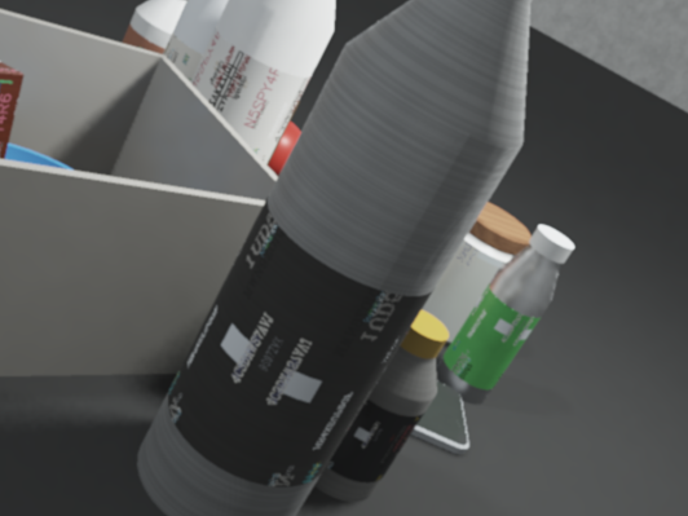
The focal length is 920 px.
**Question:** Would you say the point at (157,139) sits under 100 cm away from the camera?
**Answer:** Yep.

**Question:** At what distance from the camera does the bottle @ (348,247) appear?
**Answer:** ~38.1 cm.

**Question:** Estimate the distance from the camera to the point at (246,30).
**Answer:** ~63.4 cm.

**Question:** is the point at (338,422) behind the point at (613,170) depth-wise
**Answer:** Nope.

